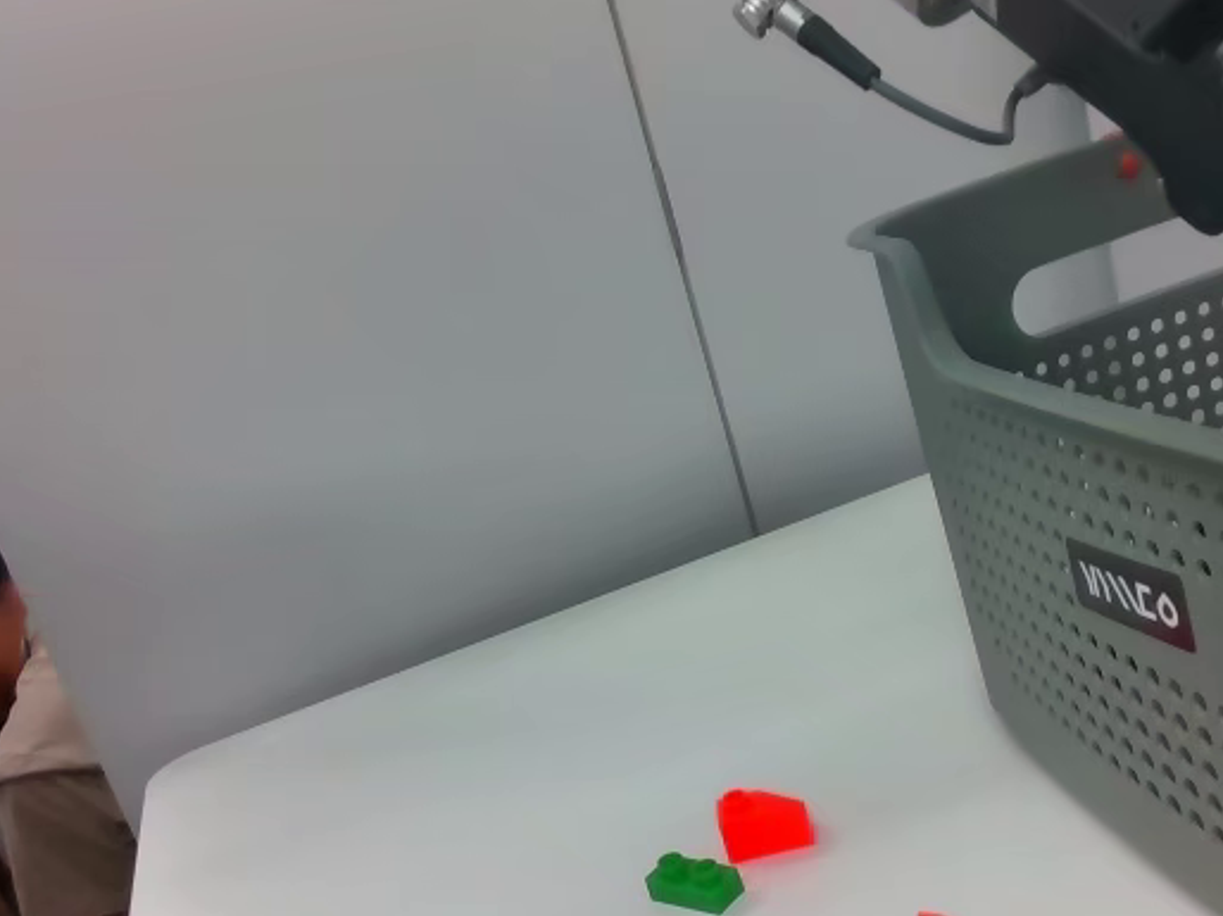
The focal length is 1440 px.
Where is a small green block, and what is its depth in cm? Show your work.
Position in the image: (705, 886)
Edges: (651, 874), (740, 892)
Size in pixels = √((740 - 651)² + (892 - 874)²) = 91 px
Actual size ≈ 3.4 cm
Depth = focal length · actual size / size in pixels = 1440 · 3.4 / 91 = 53.8 cm
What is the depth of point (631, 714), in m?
0.669
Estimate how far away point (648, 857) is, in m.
0.551
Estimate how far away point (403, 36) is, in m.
0.746
